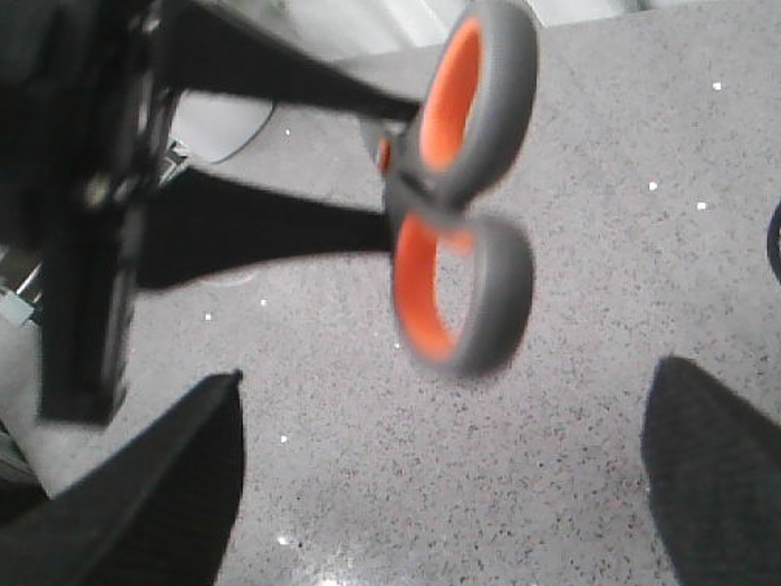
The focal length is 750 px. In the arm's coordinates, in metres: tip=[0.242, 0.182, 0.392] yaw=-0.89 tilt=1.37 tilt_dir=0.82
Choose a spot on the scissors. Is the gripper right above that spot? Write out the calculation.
Scissors: at (487, 44)
Going straight down, the gripper lands: below the image
Offset right in the image ≈ 0.026 m
Offset up in the image ≈ 0.075 m
Image right, in the arm's axes = (cos(yaw), sin(yaw)) = (cos(-0.89), sin(-0.89)) = (0.629, -0.777)
Image up, in the arm's axes = (-sin(yaw), cos(yaw)) = (0.777, 0.629)
Move = offset right × image right + offset up × image up = 0.026 × (0.629, -0.777) + 0.075 × (0.777, 0.629) = (0.075, 0.027) m
Target = tip + move = (0.242, 0.182) + (0.075, 0.027) = (0.317, 0.209) m
Distance to move = √(0.075² + 0.027²) = 0.080 m
Lined up (within 0.02 m)? 0.080 ≥ 0.02, so no
